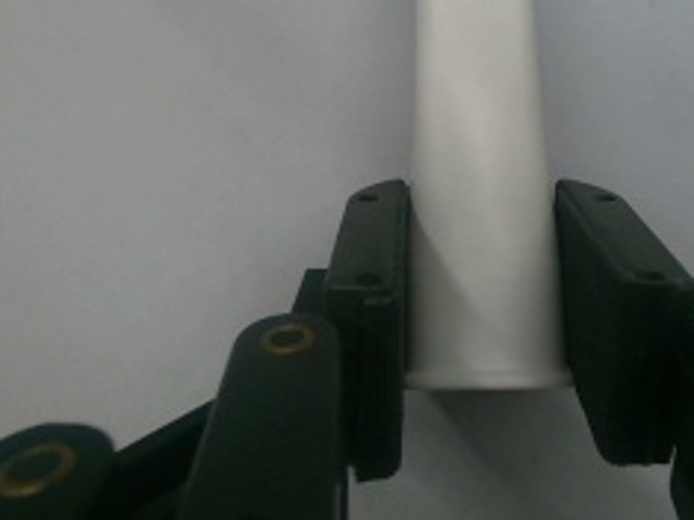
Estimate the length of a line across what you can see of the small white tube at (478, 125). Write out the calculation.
Physical span ≈ 1.6 cm
Edge pixels: (414, 125), (541, 125)
Span in pixels = 541 - 414 = 127 px
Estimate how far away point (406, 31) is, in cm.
12.6
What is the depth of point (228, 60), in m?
0.12
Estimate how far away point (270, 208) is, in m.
0.12
